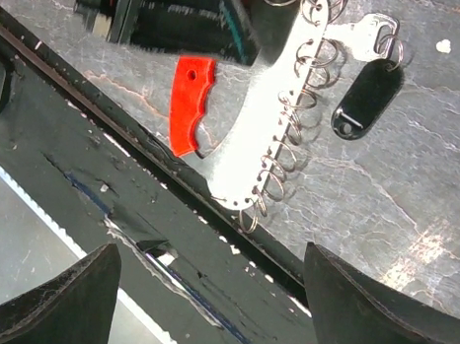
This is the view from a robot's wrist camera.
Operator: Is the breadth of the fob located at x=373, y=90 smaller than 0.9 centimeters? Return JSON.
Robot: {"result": false}
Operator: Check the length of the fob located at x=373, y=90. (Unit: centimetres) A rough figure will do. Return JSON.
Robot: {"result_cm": 5}
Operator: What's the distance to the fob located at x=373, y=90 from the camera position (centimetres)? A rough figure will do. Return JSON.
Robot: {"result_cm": 23}
